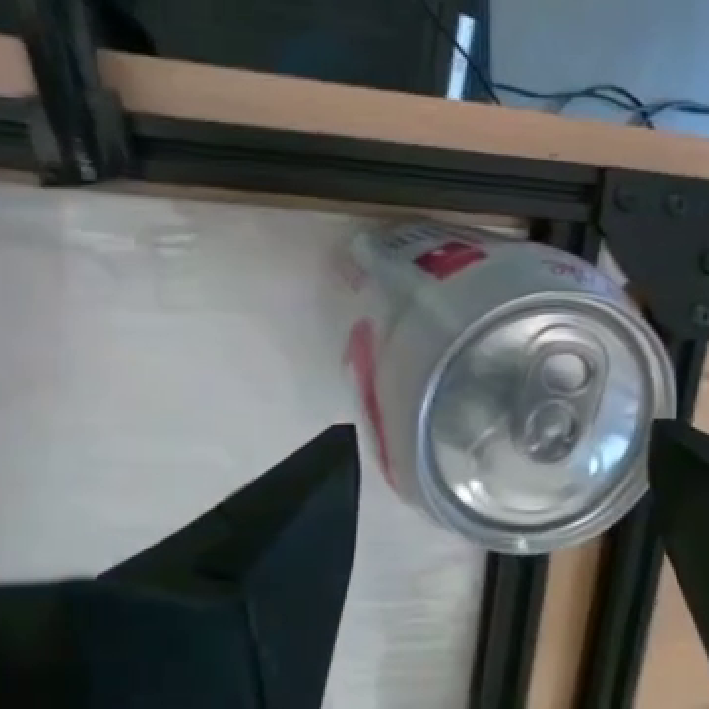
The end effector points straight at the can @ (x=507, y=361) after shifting 0.1 inches to the right and 0.4 inches up.
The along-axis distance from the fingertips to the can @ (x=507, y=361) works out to 0.9 inches.
